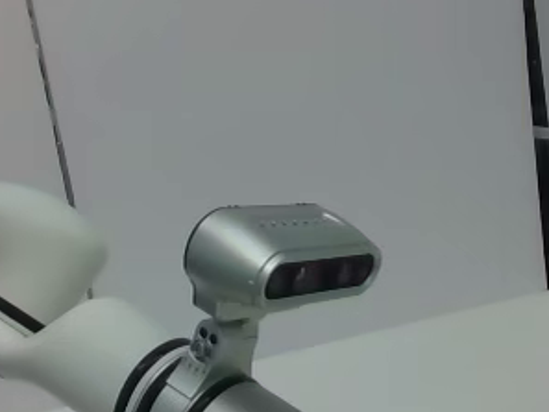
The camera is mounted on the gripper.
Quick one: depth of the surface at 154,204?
Roughly 0.866 metres from the viewpoint.
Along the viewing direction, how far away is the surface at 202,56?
It's 0.856 metres away.
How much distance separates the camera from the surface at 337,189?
Looks like 0.912 metres.
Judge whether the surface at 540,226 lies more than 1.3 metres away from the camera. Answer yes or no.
No
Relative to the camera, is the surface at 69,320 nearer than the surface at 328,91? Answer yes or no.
Yes
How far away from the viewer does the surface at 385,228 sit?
Estimated at 0.932 metres.
